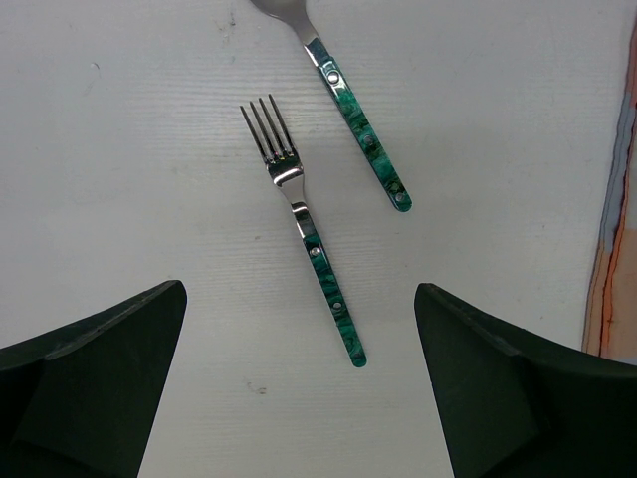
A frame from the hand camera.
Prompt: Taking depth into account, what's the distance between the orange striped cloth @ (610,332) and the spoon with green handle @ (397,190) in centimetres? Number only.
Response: 20.7

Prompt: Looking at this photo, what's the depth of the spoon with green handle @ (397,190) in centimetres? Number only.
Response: 27.1

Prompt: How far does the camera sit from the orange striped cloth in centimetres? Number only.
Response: 30.2

